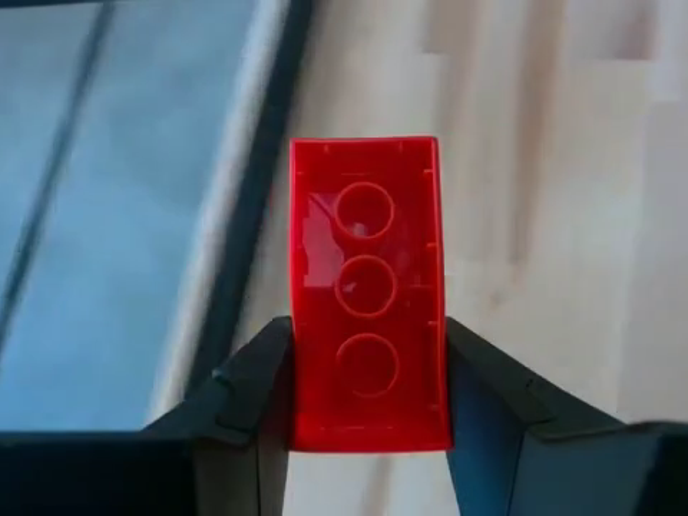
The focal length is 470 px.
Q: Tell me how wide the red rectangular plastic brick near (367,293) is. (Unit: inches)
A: It's about 1.2 inches across.
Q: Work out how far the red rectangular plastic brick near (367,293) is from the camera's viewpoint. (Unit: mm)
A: Estimated at 95 millimetres.
